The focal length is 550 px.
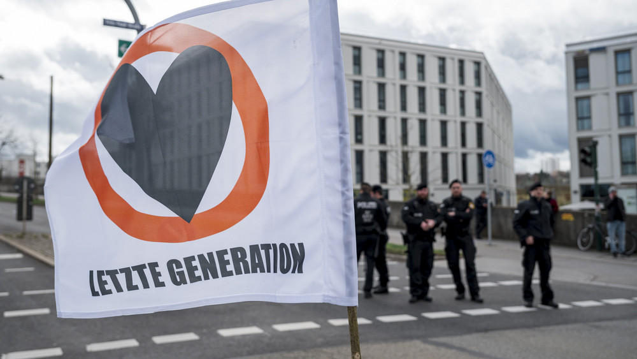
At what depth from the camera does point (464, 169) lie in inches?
2340

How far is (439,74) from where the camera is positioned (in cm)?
5809

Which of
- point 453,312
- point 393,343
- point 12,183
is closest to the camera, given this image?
point 393,343

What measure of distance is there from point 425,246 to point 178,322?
13.7 ft

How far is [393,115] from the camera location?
2180 inches

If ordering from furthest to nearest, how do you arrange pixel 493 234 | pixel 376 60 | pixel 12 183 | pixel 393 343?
pixel 12 183 > pixel 376 60 > pixel 493 234 > pixel 393 343

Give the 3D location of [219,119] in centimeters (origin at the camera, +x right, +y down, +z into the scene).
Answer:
(-52, -31, 288)

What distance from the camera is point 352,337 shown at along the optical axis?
258 cm

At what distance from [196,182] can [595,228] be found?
16.7m

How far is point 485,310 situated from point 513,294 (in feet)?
5.96

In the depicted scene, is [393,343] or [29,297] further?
[29,297]

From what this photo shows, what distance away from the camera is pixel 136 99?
305cm

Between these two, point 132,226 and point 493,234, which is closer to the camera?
point 132,226

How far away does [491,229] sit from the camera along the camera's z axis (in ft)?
70.8

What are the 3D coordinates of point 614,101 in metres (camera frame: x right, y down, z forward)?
(23.11, -6.12, 43.16)

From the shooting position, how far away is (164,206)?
288cm

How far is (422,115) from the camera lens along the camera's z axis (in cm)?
5688

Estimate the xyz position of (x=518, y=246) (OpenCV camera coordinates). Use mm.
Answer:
(6548, 2186, 18062)

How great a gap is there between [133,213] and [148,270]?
313 mm

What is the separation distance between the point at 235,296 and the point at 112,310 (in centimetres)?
64

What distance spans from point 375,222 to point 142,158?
6.93 metres

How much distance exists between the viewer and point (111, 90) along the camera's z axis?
10.3 feet

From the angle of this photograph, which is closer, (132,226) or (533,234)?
(132,226)
